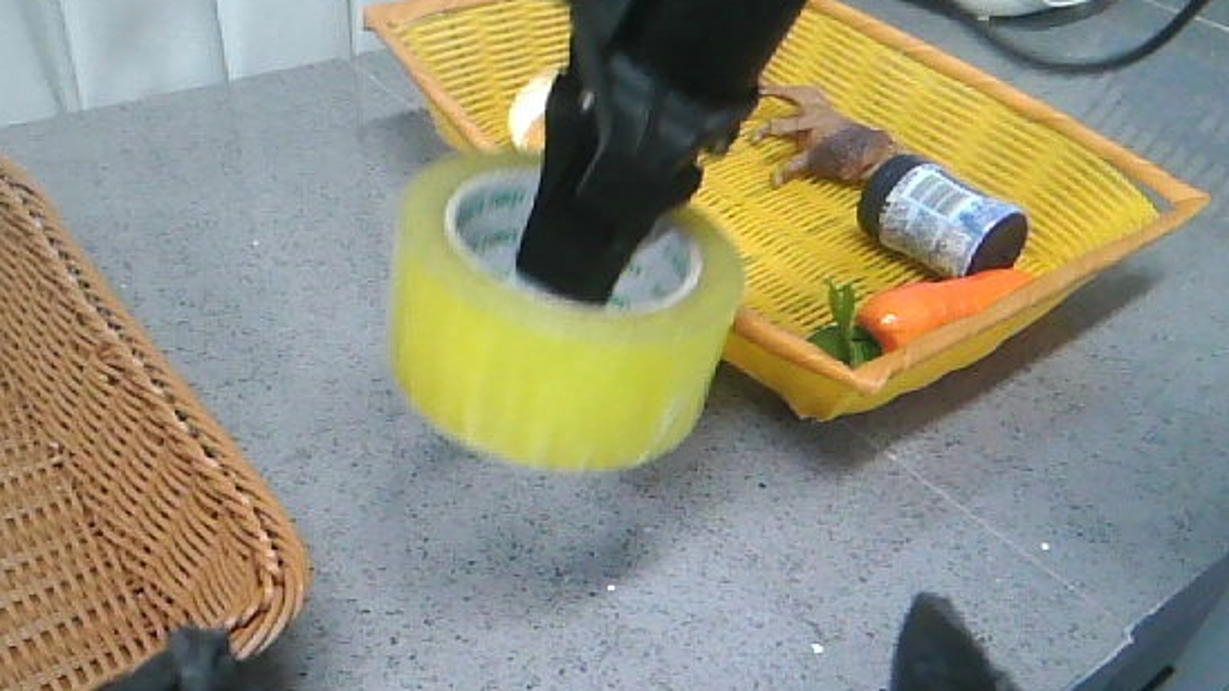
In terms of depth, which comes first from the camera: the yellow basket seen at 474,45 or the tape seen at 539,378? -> The tape is nearer the lens.
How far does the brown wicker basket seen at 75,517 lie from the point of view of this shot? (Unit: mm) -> It's roughly 411 mm from the lens.
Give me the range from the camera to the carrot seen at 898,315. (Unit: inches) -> Its depth is about 19.5 in.
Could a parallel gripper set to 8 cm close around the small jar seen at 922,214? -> Yes
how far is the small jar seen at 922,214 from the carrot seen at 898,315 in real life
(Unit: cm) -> I get 10.5 cm.
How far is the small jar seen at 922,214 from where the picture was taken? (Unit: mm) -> Looks like 573 mm.
